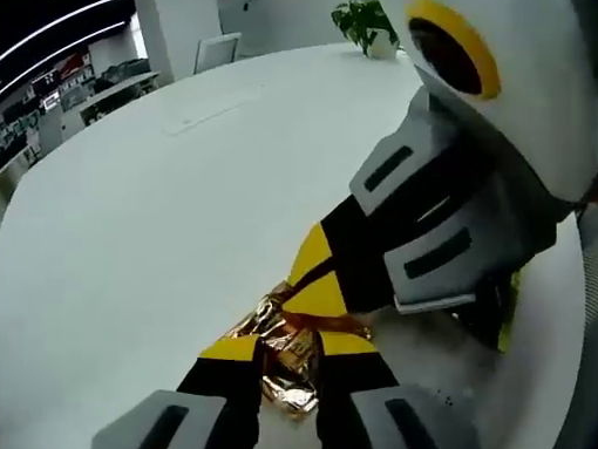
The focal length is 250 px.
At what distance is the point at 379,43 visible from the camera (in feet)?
2.372

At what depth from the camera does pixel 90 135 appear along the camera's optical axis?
1.578ft

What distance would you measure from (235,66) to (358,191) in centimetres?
98.8

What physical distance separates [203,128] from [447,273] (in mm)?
375

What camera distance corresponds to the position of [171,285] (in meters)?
0.152

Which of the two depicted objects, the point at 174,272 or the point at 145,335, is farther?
the point at 174,272

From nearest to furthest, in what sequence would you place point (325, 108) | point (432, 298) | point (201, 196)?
1. point (432, 298)
2. point (201, 196)
3. point (325, 108)

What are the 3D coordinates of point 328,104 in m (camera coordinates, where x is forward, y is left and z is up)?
(0.367, -0.051, 0.192)

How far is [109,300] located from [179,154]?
0.212 m

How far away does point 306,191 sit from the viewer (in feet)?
0.697

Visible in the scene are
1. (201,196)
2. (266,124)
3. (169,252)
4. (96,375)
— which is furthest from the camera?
(266,124)

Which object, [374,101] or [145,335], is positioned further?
[374,101]

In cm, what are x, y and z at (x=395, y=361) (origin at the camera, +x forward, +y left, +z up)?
(11.0, -5.3, -7.3)

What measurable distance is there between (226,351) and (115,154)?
0.419 metres

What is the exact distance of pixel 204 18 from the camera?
1894 mm

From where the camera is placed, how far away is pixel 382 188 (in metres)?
0.102

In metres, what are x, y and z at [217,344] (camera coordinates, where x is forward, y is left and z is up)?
(0.085, 0.031, -0.047)

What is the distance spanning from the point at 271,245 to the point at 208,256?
4.7cm

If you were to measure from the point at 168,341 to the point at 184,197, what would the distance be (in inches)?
5.59

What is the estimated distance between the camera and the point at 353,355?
81 mm

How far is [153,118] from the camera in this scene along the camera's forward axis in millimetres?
439

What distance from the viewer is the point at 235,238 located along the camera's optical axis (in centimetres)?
18.0

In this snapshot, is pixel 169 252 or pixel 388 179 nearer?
pixel 388 179
